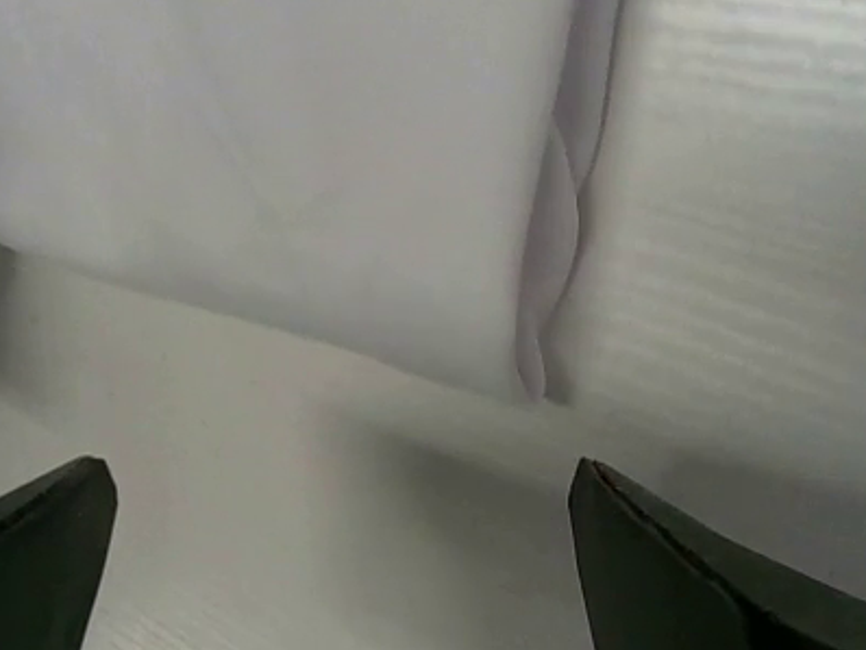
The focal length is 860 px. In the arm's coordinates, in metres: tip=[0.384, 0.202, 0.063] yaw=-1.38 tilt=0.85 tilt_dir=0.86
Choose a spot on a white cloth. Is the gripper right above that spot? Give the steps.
White cloth: at (242, 83)
Where the gripper would land: (473, 416)
Offset right in the image ≈ -0.062 m
Offset up in the image ≈ 0.072 m
Image right, in the arm's axes = (cos(yaw), sin(yaw)) = (cos(-1.38), sin(-1.38)) = (0.190, -0.982)
Image up, in the arm's axes = (-sin(yaw), cos(yaw)) = (0.982, 0.190)
Move = offset right · image right + offset up · image up = -0.062 · (0.190, -0.982) + 0.072 · (0.982, 0.190) = (0.059, 0.075) m
Goal = tip + move = (0.384, 0.202) + (0.059, 0.075) = (0.443, 0.277) m
Length of the move = √(0.059² + 0.075²) = 0.095 m
Lined up (within 0.02 m)? 0.095 ≥ 0.02, so no
